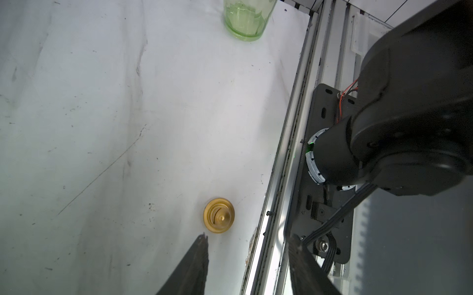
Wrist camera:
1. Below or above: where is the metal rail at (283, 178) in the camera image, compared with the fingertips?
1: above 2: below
1
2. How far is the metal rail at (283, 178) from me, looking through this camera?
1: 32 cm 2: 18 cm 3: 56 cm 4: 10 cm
2
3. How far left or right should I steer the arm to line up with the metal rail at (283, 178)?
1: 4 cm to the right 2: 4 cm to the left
1
